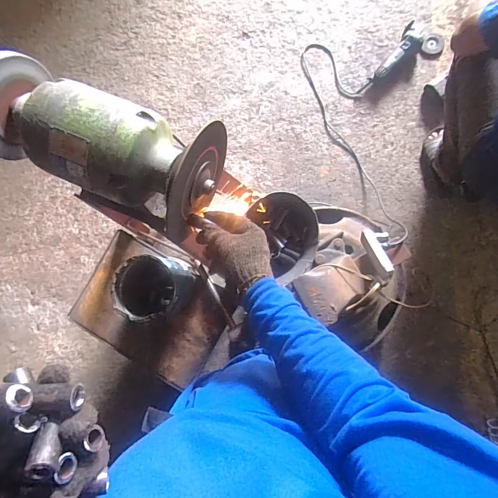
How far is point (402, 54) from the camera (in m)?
1.34
